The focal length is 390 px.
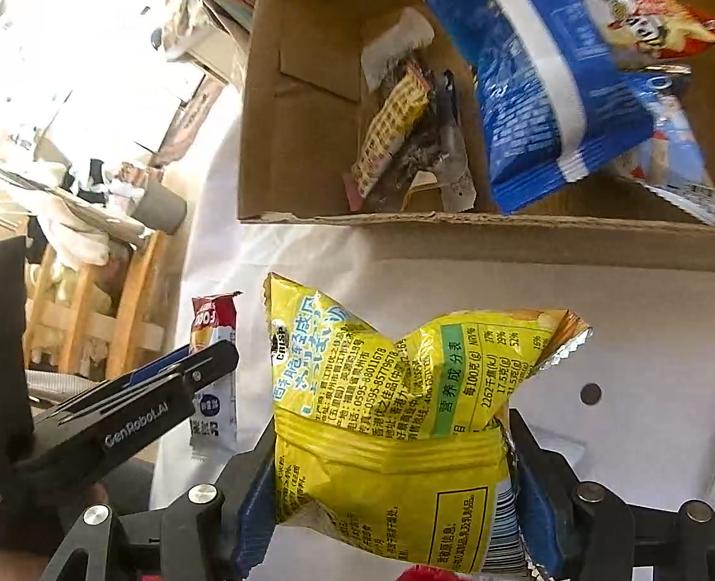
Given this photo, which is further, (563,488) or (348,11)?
(348,11)

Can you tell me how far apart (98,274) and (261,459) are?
5.144 ft

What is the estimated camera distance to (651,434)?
125mm

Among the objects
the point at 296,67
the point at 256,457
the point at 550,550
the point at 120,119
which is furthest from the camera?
the point at 120,119

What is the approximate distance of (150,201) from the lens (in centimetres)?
146.2

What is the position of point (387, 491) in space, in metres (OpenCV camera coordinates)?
(0.006, 0.042, 0.075)

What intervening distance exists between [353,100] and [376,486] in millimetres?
235

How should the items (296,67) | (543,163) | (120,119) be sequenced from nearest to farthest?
(543,163) → (296,67) → (120,119)

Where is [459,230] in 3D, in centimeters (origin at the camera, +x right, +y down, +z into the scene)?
(5.7, -3.5, 21.5)

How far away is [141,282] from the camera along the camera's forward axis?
1325mm

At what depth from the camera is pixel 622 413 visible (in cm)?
13.7

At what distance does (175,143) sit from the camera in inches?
84.73

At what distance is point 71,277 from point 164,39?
111.5cm

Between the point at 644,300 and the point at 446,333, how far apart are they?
129 millimetres

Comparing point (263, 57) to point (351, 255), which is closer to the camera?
point (263, 57)

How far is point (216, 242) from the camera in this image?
37.6cm

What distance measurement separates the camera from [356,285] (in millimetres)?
247

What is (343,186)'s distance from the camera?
0.235m

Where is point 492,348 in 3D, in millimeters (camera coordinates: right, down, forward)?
(30, 13, 83)

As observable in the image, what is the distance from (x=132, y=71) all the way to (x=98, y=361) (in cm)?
195.8

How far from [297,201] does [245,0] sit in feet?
1.475

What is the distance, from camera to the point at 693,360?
12.3 cm

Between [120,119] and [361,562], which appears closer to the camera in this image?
[361,562]
